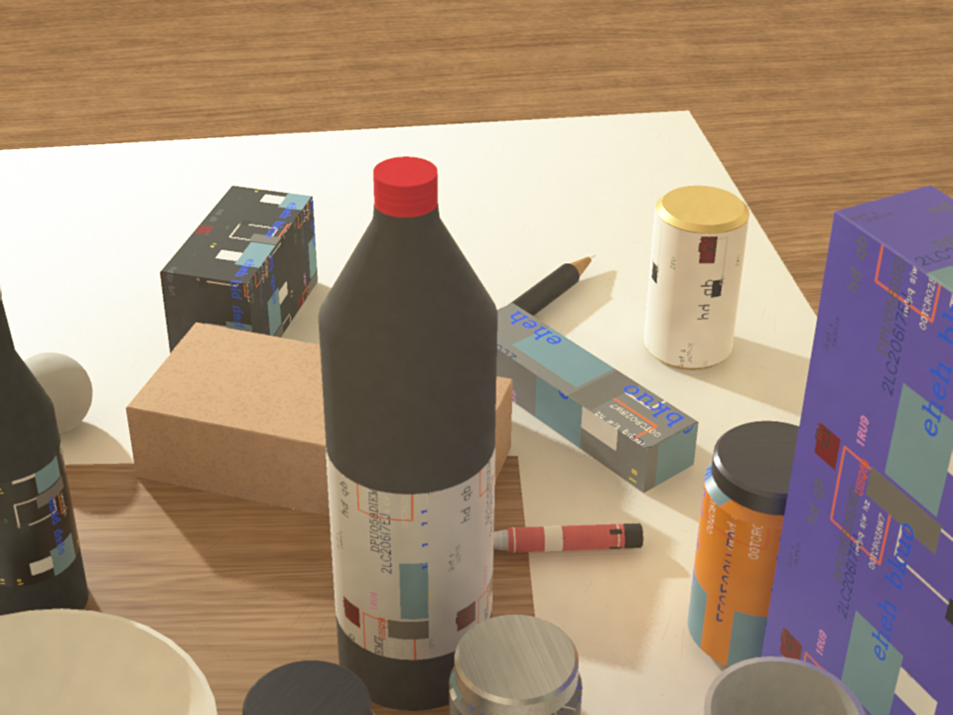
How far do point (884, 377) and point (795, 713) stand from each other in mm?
181

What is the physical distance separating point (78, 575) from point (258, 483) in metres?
0.135

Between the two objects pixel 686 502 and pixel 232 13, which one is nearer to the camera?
pixel 686 502

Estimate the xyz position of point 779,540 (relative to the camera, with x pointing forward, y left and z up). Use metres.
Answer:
(0.793, -0.160, -0.097)

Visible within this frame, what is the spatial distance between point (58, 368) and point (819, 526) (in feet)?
1.732

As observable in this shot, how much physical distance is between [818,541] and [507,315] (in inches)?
15.80

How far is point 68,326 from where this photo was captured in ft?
3.756

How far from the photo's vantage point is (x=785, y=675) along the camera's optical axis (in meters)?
0.724

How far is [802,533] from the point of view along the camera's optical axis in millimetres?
751

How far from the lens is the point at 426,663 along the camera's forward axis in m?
0.809

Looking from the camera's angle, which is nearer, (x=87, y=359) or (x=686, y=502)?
(x=686, y=502)

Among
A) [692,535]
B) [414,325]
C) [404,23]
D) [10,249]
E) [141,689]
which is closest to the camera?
[414,325]

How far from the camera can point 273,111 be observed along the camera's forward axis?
3.008 meters

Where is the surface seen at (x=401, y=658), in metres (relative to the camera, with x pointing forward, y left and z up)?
(0.806, 0.040, -0.162)

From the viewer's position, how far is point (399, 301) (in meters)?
0.694

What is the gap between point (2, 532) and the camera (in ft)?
2.715

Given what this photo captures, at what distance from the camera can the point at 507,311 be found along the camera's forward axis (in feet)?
3.603

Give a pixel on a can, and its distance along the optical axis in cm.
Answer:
(695,276), 105.5 cm
